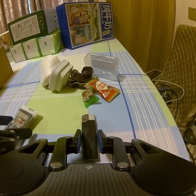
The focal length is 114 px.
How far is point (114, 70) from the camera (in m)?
0.266
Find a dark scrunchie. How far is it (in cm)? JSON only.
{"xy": [83, 74], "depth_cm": 25.4}
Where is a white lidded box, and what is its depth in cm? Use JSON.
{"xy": [59, 76], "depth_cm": 22.9}
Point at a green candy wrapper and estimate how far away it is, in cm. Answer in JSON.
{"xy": [89, 97], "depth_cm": 22.1}
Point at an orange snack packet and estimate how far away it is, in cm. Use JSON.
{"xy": [103, 89], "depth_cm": 23.5}
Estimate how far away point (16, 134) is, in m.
0.138
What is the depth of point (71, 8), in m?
0.346
